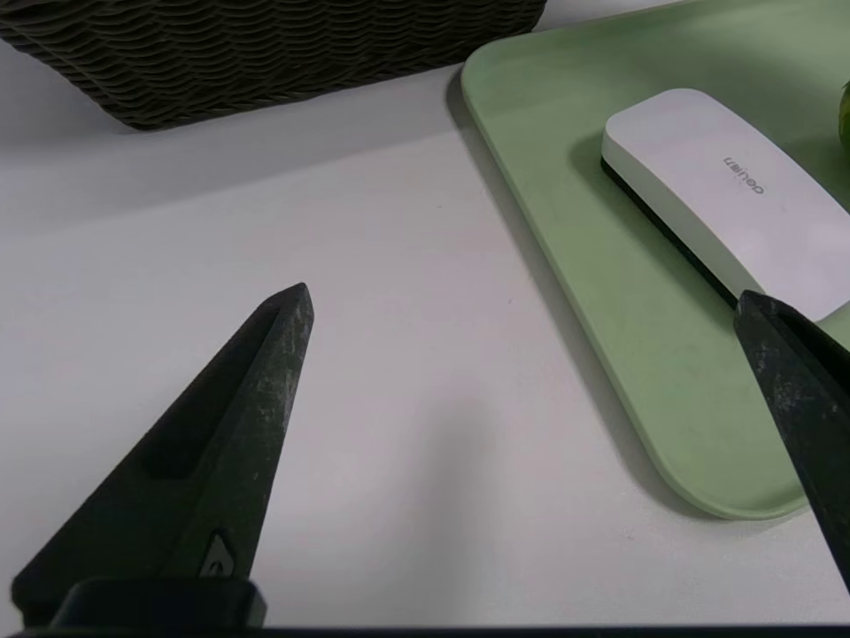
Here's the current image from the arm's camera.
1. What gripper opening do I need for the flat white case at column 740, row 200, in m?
0.062 m
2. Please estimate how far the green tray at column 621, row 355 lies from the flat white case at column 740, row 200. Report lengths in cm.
8.2 cm
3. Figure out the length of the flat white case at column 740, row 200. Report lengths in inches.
5.0 in
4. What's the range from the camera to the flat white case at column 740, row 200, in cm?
23.6 cm
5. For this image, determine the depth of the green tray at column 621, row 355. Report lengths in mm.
236 mm
